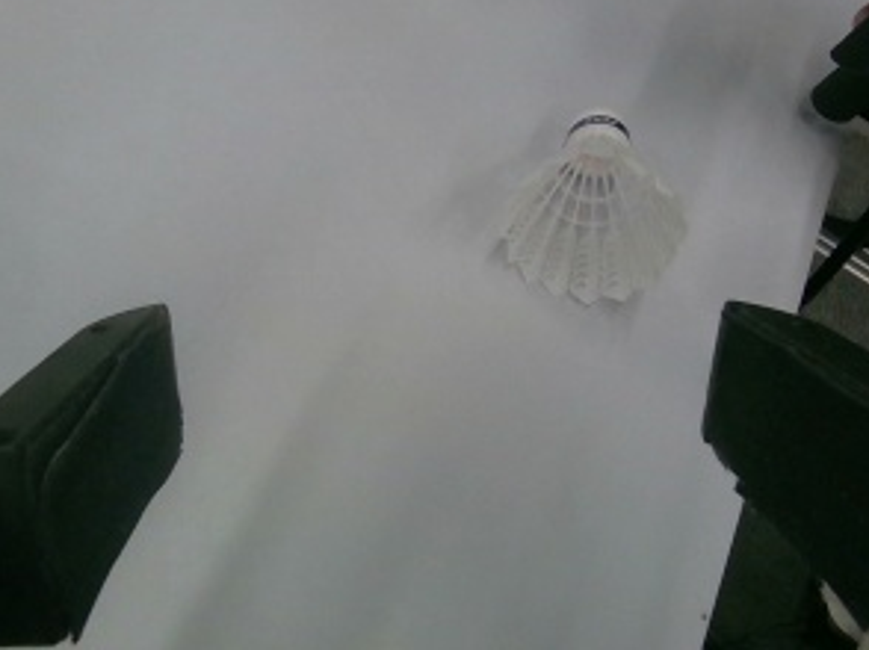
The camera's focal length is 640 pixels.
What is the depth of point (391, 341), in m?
0.22
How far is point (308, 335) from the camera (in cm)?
21.7
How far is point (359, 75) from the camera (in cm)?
26.5
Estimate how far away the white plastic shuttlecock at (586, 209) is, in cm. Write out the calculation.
True size: about 5.9 cm
Edges: (541, 172), (659, 270)
Size in the image = sqrt((659 - 541)^2 + (270 - 172)^2) = 153 px
Distance from the camera = focal length * true size / size in the image = 640 * 5.9 / 153 = 24.7 cm
